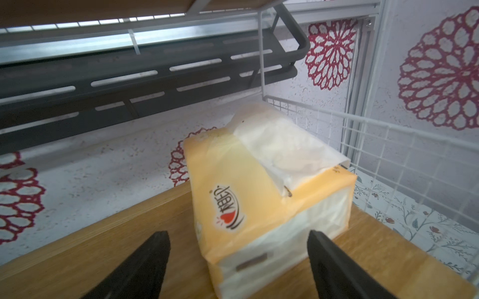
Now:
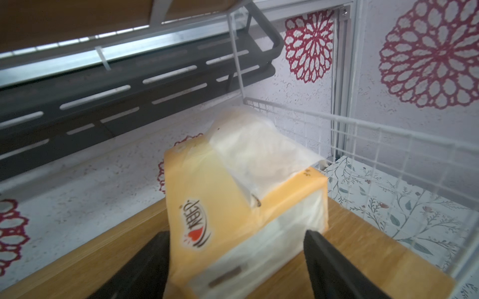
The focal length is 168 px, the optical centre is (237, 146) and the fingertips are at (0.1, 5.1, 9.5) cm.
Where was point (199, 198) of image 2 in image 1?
[229, 184]
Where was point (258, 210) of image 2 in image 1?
[290, 200]
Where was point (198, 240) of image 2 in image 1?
[231, 222]
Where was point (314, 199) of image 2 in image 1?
[342, 196]
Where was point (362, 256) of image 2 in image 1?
[383, 257]
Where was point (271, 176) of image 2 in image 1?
[299, 169]
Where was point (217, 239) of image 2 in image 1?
[250, 223]
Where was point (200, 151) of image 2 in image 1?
[225, 141]
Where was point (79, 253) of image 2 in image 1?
[91, 230]
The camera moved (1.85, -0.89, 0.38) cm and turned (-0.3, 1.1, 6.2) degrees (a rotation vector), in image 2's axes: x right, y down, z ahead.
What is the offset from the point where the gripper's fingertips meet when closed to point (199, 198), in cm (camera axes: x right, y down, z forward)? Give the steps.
In image 1: (229, 184)
Lens distortion: small
With the camera's turn undone = (229, 184) rotated by (0.3, -1.1, -6.2) degrees = (230, 184)
Parallax in x = 230 - 199 = 31 px
Pixels from centre = 230 - 237 = -7 px
Depth = (focal length * move right - pixels from centre * move ahead) / parallax = (168 * 1.85 - (-7) * 0.38) / 31 = (310.8 - (-2.66)) / 31 = 313.46 / 31 = 10.1 cm
Right of the camera ~ -2.3 cm
Down from the camera ~ 2.9 cm
From the fingertips = (right, down, depth) - fingertips = (-2.3, 2.9, 10.1) - (0.1, 5.1, 9.5) = (-2.4, -2.2, 0.6) cm
Would closing now pinch that exact spot? maybe
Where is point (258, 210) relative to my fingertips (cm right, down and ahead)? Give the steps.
In image 1: (290, 200)
Lens distortion: small
With the camera's turn undone = (290, 200) rotated by (0.3, -1.1, -6.2) degrees = (292, 193)
Parallax in x = 292 - 258 = 34 px
Pixels from centre = 292 - 237 = 55 px
Depth = (focal length * move right - pixels from centre * move ahead) / parallax = (168 * 1.85 - 55 * 0.38) / 34 = (310.8 - 20.9) / 34 = 289.9 / 34 = 8.5 cm
Right of the camera ~ 1.1 cm
Down from the camera ~ 3.0 cm
From the fingertips = (right, down, depth) - fingertips = (1.1, 3.0, 8.5) - (0.1, 5.1, 9.5) = (1.0, -2.1, -1.0) cm
Would closing now pinch that exact spot? no
